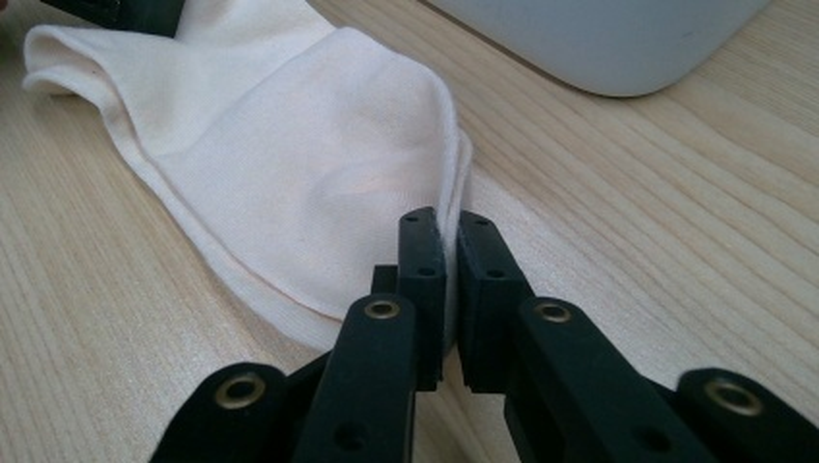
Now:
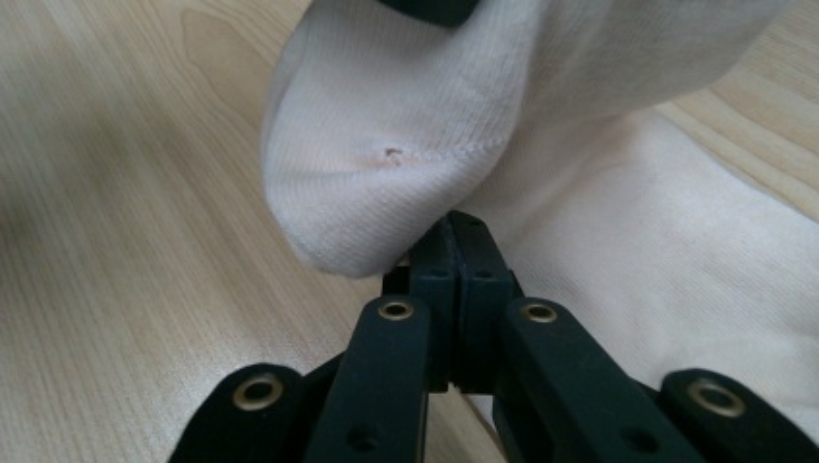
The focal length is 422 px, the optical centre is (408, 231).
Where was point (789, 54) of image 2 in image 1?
[762, 75]
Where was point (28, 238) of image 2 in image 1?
out of view
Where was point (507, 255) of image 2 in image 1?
hidden
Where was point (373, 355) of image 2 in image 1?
on the gripper
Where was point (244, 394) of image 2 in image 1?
on the gripper
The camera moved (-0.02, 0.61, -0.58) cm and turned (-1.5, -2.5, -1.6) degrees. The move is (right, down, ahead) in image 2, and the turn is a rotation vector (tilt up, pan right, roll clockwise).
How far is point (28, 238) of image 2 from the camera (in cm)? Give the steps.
In image 1: out of view, so can't triangulate
Depth ≈ 13.0 cm
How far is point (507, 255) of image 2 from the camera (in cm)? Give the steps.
In image 1: hidden, so can't triangulate
Depth ≈ 11.6 cm
